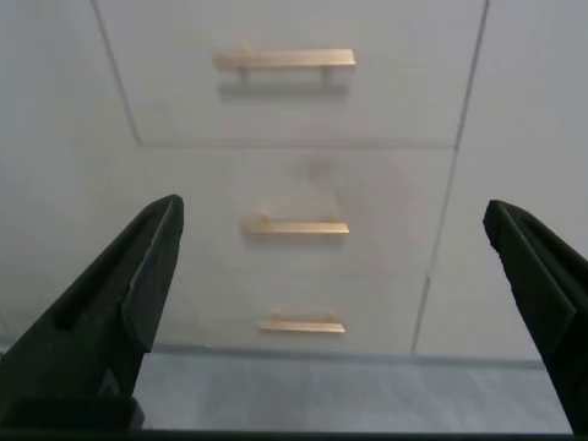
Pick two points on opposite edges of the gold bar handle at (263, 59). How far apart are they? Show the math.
Real span ≈ 13.8 cm
Opposite edges: (213, 61), (353, 57)
Span in the image = sqrt((353 - 213)^2 + (61 - 57)^2) = 140 px
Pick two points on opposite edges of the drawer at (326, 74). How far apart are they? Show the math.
Real span ≈ 35.1 cm
Opposite edges: (120, 74), (467, 74)
Span in the image = 467 - 120 = 347 px
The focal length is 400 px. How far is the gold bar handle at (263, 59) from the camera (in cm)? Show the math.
Distance = focal length * real span / span in the image = 400 * 13.8 / 140 = 39.4 cm
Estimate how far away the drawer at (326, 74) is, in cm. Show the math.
Distance = focal length * real span / span in the image = 400 * 35.1 / 347 = 40.5 cm
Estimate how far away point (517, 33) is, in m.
0.367
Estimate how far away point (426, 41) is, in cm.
37.5
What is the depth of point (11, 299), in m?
0.674
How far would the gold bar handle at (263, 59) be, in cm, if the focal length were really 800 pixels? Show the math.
Distance = focal length * real span / span in the image = 800 * 13.8 / 140 = 78.9 cm
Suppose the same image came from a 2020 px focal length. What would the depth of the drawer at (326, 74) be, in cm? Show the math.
Distance = focal length * real span / span in the image = 2020 * 35.1 / 347 = 204.3 cm
